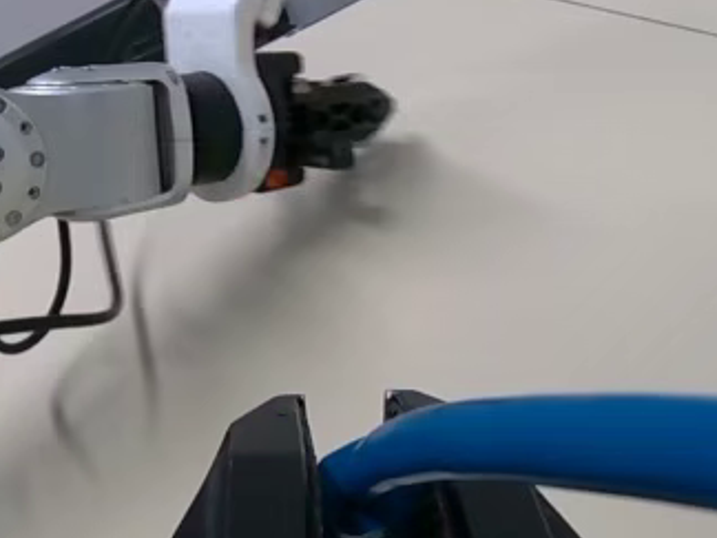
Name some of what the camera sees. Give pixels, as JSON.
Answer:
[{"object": "blue cable", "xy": [622, 443]}]

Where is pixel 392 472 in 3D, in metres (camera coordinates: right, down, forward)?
(0.003, 0.016, 0.070)

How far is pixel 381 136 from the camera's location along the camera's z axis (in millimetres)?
490

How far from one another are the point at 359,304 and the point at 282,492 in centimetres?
29.2

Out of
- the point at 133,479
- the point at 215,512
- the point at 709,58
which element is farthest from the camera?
the point at 709,58

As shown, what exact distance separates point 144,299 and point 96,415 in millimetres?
83

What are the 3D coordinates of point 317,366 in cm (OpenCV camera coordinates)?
(-1.6, 3.8, 33.8)

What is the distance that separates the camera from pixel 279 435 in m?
0.080

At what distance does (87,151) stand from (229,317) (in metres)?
0.101

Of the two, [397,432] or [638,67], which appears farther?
[638,67]

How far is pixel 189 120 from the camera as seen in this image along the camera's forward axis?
0.357 meters

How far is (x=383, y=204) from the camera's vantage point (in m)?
0.426

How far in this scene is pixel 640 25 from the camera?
0.497 meters

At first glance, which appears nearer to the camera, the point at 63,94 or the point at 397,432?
the point at 397,432

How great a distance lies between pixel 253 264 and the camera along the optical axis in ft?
1.369

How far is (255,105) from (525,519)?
32.8cm

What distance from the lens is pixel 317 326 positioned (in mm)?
360

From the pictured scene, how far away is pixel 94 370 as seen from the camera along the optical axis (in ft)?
1.253
